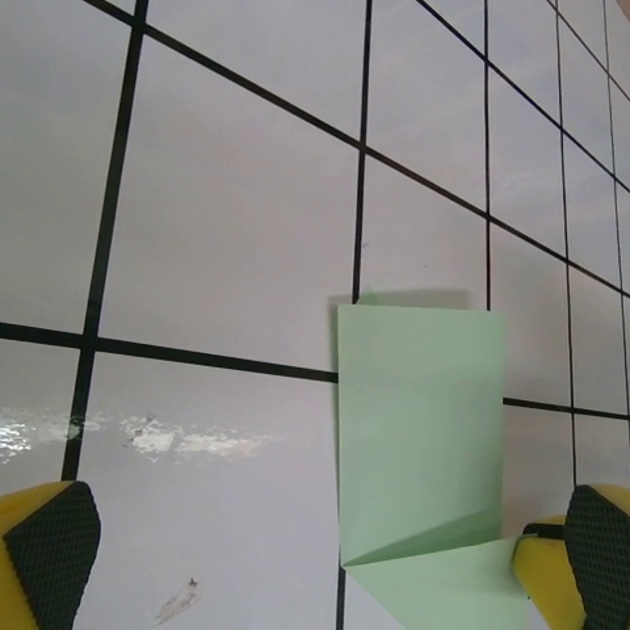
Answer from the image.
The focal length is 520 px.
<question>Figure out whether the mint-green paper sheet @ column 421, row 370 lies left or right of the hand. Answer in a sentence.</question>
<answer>It's right for the mint-green paper sheet @ column 421, row 370.</answer>
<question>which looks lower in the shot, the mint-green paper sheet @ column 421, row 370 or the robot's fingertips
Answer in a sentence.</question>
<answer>The robot's fingertips are lower in the shot.</answer>
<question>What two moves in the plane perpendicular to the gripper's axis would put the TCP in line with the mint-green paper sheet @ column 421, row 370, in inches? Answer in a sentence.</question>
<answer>Move the gripper 1.6 in right and 2.1 in down.</answer>
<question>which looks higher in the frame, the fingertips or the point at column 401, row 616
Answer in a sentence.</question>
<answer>The fingertips are higher in the frame.</answer>
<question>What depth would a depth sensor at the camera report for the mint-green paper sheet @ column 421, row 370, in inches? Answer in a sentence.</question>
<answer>I'd say 9.2 in.</answer>
